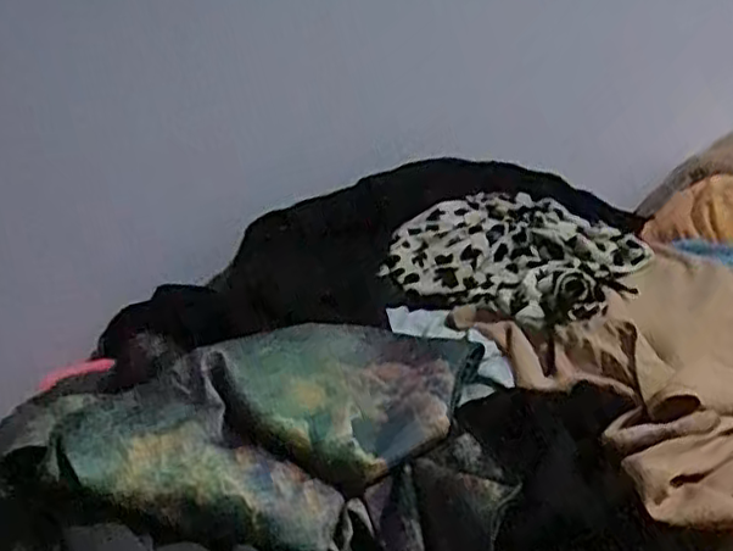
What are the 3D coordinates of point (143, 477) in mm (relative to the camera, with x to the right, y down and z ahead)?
(-145, 130, 498)

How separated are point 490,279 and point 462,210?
11.4cm

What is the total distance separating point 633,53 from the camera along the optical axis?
3.865 feet

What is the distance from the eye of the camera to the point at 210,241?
84.6 cm

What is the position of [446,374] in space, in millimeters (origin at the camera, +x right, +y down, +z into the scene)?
(60, 75, 579)

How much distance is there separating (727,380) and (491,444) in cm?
17.2

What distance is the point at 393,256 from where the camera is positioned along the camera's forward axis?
0.835 m

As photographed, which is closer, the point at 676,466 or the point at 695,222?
the point at 676,466

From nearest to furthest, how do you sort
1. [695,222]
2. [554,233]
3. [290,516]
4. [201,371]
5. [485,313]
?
[290,516], [201,371], [485,313], [554,233], [695,222]

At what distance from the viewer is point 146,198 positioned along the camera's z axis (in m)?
0.693

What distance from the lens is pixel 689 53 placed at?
1241 mm

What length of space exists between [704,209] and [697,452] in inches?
18.63

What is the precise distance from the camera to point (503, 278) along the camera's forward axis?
0.760 m

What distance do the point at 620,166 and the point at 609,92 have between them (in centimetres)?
16.7

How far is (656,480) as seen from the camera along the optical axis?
0.459 meters

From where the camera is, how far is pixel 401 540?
491 millimetres

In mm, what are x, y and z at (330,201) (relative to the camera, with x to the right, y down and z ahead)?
(-43, -87, 911)

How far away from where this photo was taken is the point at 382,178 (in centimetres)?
90.6

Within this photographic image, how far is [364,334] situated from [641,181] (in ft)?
2.910

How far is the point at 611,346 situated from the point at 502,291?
128mm

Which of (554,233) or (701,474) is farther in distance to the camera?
(554,233)

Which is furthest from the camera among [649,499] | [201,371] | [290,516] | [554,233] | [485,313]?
[554,233]

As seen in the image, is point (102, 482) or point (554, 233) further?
point (554, 233)
